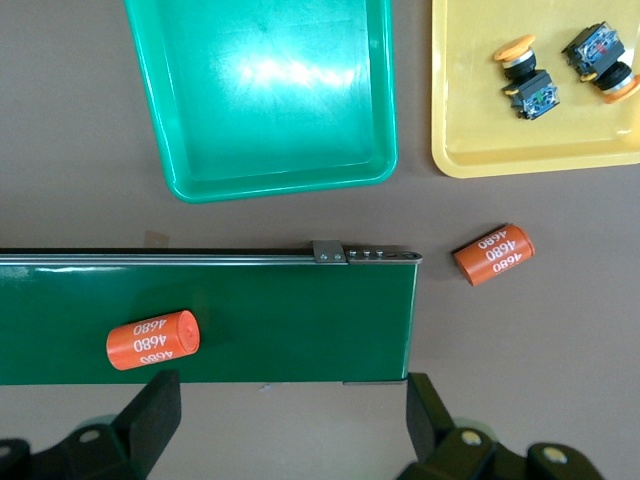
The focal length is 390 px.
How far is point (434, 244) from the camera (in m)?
0.478
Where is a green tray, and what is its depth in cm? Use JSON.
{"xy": [270, 94], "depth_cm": 41.4}
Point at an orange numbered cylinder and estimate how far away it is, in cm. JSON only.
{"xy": [167, 337], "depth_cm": 39.4}
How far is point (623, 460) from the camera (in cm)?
60.8
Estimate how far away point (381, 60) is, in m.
0.395
